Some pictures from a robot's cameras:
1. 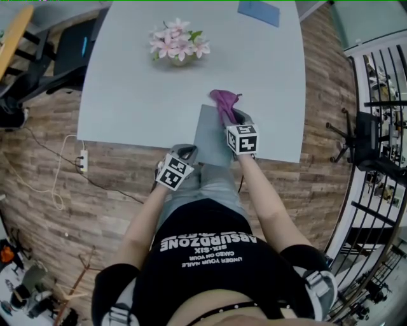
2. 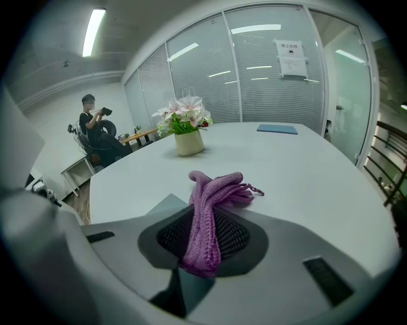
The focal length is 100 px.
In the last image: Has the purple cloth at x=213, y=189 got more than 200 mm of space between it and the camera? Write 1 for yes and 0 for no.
0
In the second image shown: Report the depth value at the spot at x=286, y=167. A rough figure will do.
188 mm
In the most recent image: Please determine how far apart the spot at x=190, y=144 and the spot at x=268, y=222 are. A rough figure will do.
294 mm
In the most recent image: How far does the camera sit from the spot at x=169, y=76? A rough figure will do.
1381 mm
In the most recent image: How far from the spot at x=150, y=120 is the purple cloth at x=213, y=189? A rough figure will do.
2758 mm
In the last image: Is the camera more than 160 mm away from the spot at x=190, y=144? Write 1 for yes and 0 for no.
1
